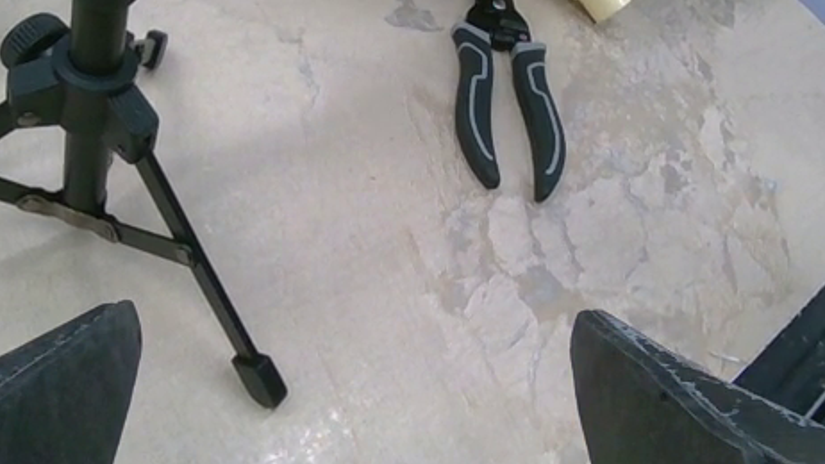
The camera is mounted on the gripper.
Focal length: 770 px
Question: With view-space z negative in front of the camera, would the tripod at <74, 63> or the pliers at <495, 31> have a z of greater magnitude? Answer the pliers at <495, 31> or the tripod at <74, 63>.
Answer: The pliers.

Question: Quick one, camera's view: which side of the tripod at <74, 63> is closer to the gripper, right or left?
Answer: Right.

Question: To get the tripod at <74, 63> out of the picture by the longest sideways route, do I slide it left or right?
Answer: Right.

